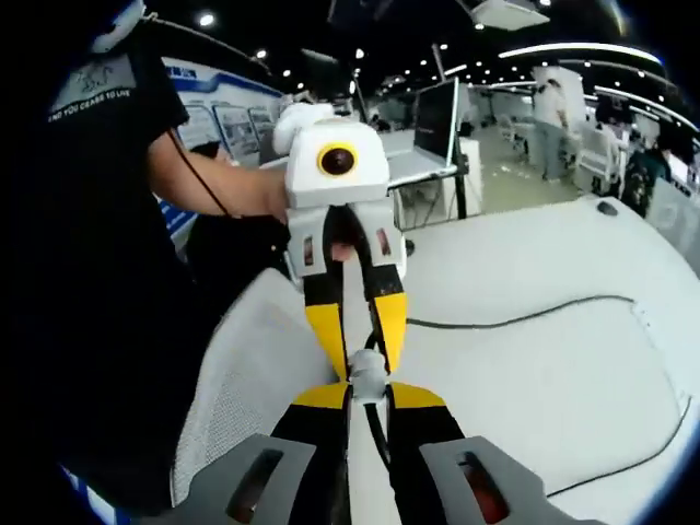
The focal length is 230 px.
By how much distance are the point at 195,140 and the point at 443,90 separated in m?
2.13

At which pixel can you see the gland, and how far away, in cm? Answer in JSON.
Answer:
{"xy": [370, 373], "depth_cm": 11.2}

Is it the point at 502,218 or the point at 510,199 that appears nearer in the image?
the point at 502,218

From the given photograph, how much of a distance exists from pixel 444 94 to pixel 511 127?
14.041 feet

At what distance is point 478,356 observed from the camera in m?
0.29

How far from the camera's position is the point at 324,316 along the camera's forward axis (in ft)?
0.45

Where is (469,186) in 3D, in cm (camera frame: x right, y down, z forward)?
(96.0, -74.8, 176.7)

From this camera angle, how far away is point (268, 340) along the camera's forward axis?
290mm

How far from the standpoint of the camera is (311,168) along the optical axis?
14.1 cm

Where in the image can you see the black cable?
[377,426]

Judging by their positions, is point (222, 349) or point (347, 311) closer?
point (222, 349)

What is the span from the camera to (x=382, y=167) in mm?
152

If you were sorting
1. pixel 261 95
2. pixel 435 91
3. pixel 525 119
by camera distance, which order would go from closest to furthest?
pixel 435 91
pixel 261 95
pixel 525 119

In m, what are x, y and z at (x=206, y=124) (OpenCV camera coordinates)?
(-1.533, -1.477, 1.575)

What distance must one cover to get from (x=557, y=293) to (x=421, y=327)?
0.28 m

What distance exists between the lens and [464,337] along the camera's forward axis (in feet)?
1.06

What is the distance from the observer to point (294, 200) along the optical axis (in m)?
0.16

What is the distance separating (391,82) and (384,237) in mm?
5338

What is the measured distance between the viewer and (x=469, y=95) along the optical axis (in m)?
3.68
